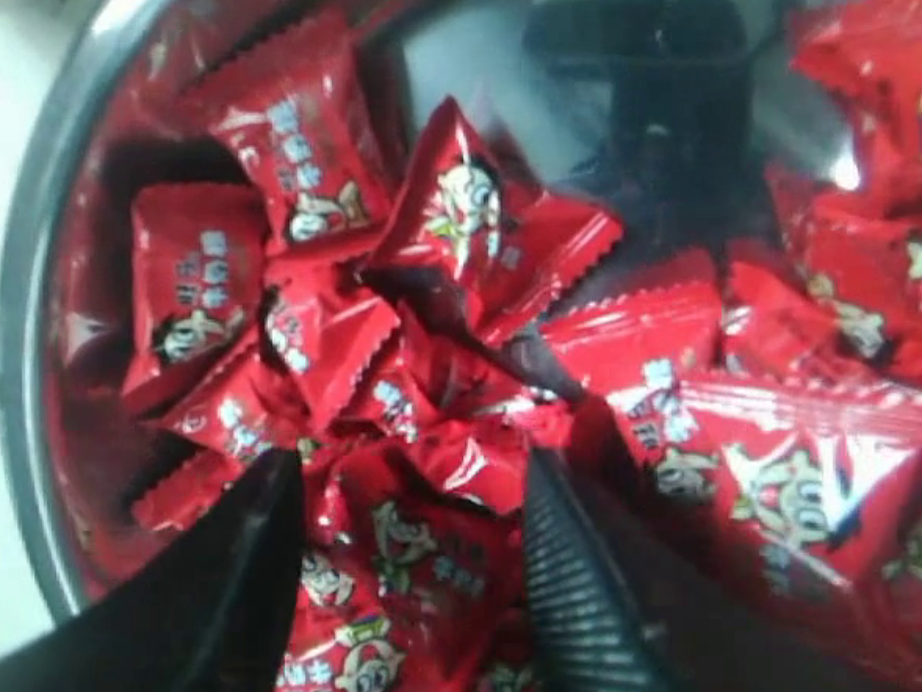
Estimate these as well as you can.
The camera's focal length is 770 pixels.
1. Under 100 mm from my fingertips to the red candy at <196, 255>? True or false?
true
